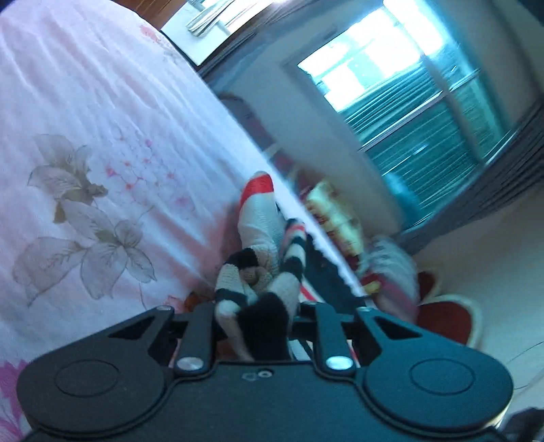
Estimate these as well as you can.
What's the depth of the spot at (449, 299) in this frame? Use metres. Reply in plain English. Looks like 1.4 m.
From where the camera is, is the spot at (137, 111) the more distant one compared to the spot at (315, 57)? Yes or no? No
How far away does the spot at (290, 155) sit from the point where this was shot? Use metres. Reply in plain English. Somewhere near 1.7 m.
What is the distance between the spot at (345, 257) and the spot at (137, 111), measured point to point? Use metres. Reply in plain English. Just about 1.2 m.
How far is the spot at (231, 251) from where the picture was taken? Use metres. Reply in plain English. Depth: 0.2 m.
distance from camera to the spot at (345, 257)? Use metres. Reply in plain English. Somewhere near 1.2 m.
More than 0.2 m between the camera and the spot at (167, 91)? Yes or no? Yes
